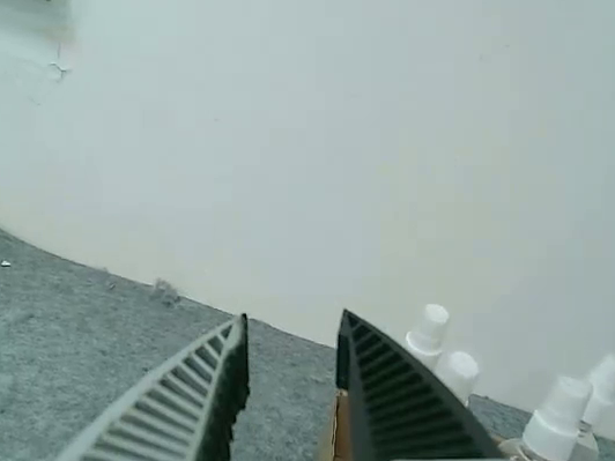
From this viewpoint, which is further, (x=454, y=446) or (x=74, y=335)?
(x=74, y=335)

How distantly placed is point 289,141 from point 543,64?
22.1 cm

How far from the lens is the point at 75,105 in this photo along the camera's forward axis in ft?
1.67

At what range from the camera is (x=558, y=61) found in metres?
0.43

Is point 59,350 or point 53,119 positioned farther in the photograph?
point 53,119

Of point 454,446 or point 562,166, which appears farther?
point 562,166

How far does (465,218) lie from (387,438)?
16.14 inches

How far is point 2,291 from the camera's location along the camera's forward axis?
46.7cm

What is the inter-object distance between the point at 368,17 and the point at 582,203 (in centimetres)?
24.2

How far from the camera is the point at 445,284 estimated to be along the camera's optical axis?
495 millimetres

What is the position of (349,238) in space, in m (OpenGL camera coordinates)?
(0.040, -0.008, -0.498)

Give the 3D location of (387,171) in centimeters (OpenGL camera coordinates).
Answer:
(7.3, 5.3, -47.4)

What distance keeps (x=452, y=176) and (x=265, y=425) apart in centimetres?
26.4

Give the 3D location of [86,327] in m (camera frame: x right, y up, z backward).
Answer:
(-0.192, -0.084, -0.451)

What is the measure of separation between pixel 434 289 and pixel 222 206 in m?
0.22

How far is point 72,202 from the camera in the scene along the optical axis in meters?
0.54

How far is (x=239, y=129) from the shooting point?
48.7cm

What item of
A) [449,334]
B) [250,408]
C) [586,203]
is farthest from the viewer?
[449,334]

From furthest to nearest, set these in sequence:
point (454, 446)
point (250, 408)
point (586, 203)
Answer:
point (586, 203) → point (250, 408) → point (454, 446)

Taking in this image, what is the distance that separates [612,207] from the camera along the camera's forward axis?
450 mm

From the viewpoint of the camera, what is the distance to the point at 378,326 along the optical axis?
0.52m

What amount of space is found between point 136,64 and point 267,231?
0.20 meters

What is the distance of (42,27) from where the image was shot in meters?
0.49
